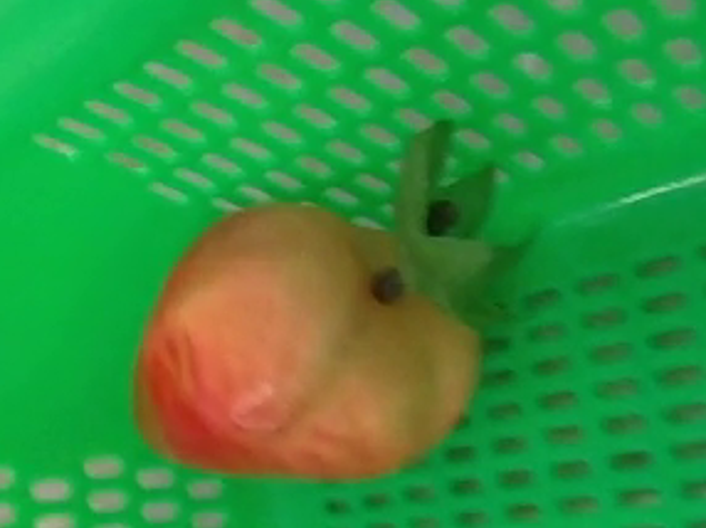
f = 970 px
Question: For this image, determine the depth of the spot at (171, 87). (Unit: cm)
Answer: ~15.1 cm

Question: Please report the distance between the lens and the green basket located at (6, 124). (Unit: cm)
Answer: ~15.6 cm

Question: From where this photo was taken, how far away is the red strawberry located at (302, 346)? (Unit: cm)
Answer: ~15.3 cm

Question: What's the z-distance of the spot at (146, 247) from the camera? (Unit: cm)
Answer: ~19.2 cm

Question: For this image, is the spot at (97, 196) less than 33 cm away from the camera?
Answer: Yes

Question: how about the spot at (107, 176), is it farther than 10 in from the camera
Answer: No

